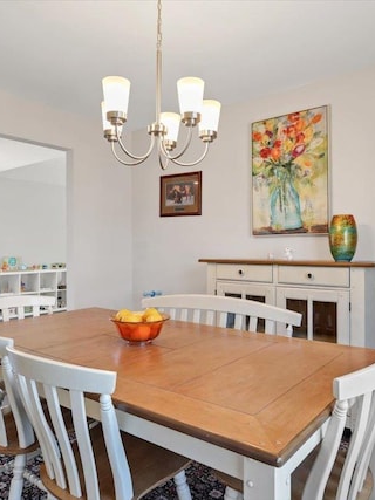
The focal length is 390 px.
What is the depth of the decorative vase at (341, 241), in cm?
244.3
